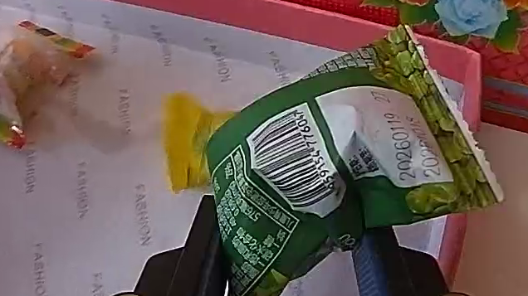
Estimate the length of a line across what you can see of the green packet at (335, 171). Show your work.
Actual span ≈ 5.5 cm
Edge pixels: (220, 233), (455, 109)
Span in pixels = √((455 − 220)² + (233 − 109)²) = 266 px
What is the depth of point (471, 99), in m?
0.149
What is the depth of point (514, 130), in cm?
18.6
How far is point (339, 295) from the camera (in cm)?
14.2
